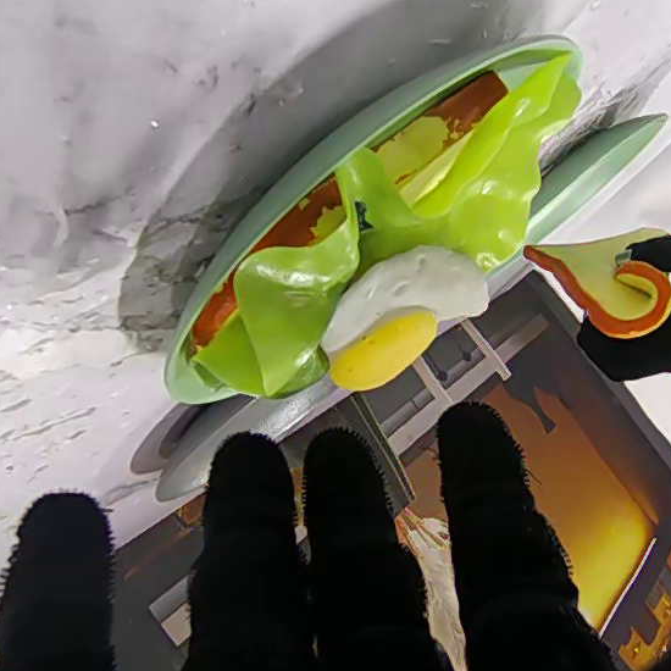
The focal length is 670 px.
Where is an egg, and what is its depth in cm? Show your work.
Location: (422, 289)
Endpoints: (330, 361), (470, 257)
Size in the image = sqrt((470 - 330)**2 + (361 - 257)**2) = 174 px
Real size ~ 6.1 cm
Distance = focal length * real size / size in the image = 670 * 6.1 / 174 = 23.5 cm
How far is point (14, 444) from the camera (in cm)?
22.3
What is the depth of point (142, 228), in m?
0.16
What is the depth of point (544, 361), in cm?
117.3
